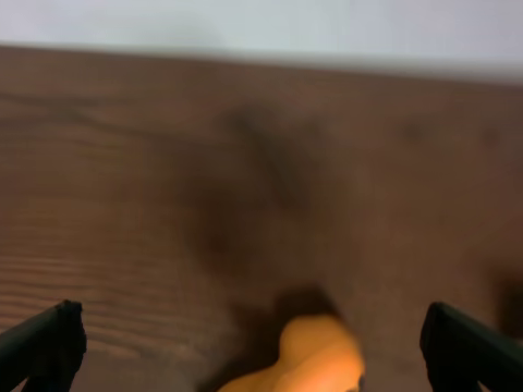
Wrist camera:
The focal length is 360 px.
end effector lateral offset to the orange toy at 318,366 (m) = 0.049 right
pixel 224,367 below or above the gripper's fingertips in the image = below
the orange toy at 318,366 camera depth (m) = 0.242
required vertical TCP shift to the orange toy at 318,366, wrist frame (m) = 0.139 down
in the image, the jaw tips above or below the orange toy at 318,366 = above
